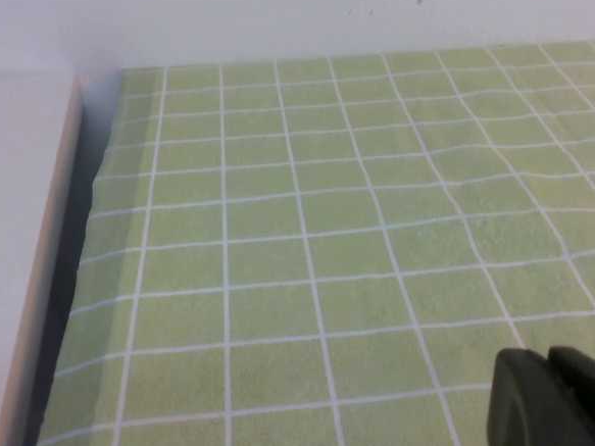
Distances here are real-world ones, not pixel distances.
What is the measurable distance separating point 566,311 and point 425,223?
4.02 inches

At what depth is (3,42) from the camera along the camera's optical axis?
565 mm

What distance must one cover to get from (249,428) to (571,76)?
0.449 meters

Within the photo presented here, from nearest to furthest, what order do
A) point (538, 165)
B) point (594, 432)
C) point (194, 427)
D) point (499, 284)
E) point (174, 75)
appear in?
point (594, 432) < point (194, 427) < point (499, 284) < point (538, 165) < point (174, 75)

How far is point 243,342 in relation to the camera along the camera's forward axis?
0.325m

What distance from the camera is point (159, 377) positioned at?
309 millimetres

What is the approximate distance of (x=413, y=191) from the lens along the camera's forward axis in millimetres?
428

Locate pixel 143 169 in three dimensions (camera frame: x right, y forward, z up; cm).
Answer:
(-11.4, 45.9, 3.9)

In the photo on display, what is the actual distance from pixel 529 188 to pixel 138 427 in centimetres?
29.9

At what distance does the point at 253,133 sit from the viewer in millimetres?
496

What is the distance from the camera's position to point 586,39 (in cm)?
62.4

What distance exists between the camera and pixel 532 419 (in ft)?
0.277

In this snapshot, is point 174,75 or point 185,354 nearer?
point 185,354

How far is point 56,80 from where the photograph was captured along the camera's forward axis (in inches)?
22.75

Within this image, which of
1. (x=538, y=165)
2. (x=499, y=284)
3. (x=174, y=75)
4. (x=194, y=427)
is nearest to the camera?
(x=194, y=427)

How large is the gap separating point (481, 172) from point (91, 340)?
285mm

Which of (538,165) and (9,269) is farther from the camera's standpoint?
(538,165)

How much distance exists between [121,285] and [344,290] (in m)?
0.130

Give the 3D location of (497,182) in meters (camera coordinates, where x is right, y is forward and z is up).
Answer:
(0.140, 0.435, 0.029)

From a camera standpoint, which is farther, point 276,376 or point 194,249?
point 194,249

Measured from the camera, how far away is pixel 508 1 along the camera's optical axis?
59.5cm

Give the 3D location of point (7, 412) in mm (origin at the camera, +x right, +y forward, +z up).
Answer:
(-142, 303, -93)

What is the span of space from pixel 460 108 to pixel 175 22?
0.268m
